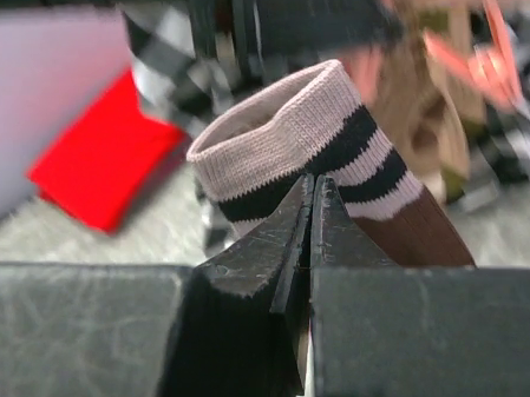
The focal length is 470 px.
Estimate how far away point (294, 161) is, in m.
0.140
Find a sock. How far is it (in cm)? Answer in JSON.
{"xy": [308, 124], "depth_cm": 13.8}
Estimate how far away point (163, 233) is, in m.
0.622
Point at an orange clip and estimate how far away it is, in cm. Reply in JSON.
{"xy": [490, 73], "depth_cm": 21.5}
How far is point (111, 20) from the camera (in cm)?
75.4
